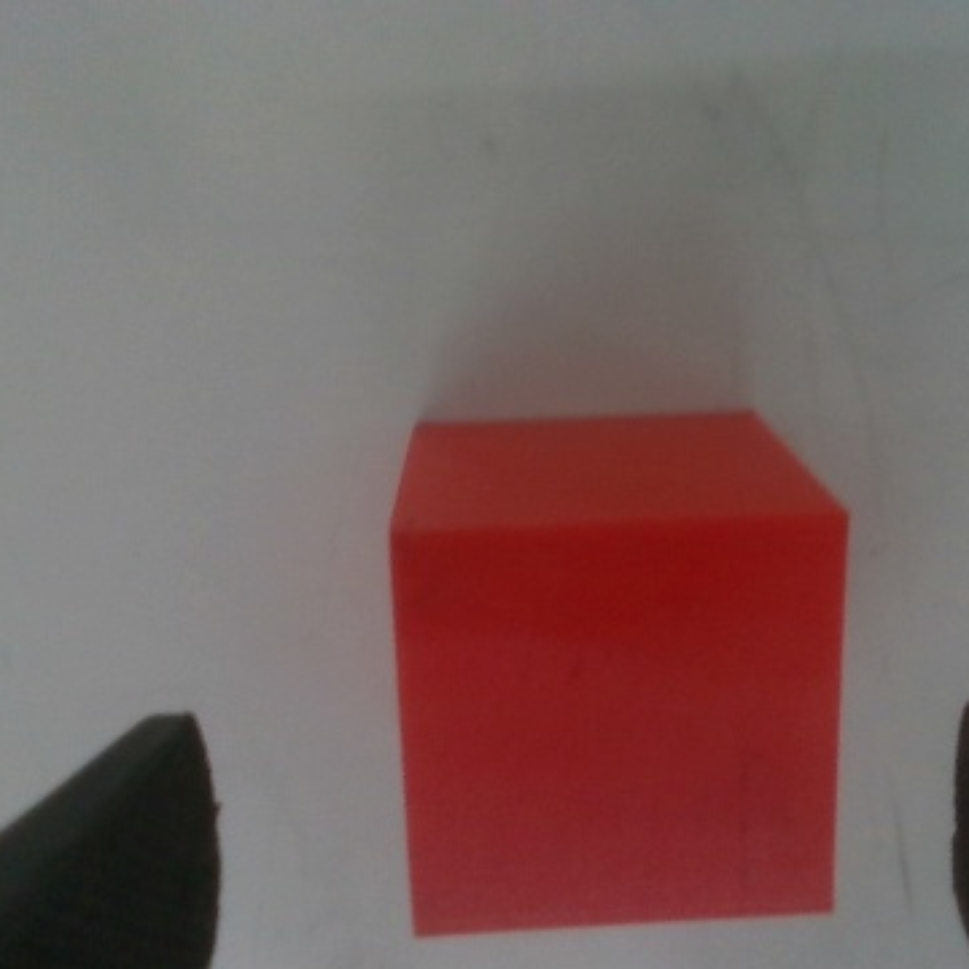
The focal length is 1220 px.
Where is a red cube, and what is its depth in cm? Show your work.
Position in the image: (612, 676)
Endpoints: (398, 679), (842, 665)
Apparent size = √((842 - 398)² + (679 - 665)²) = 444 px
Actual size ≈ 4.7 cm
Depth = focal length × actual size / apparent size = 1220 × 4.7 / 444 = 12.9 cm
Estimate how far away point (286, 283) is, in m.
0.164
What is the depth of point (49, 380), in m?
0.165
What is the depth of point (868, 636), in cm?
18.3
